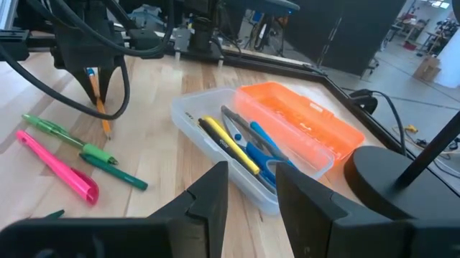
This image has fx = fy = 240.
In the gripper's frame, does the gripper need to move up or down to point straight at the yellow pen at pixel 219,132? down
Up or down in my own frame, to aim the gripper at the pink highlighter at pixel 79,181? down
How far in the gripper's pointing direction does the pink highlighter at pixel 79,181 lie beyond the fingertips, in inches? 3.8
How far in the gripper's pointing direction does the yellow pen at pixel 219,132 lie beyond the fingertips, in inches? 8.5
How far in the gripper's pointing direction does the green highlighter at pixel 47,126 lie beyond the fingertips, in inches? 6.4
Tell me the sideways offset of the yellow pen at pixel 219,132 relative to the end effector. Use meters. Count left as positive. 0.027
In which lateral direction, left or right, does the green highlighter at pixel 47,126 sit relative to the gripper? left
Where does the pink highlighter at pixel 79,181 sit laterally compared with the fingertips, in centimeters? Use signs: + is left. 15.7
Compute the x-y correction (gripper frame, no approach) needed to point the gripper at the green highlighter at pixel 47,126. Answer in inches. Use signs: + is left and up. 9.0, -1.4
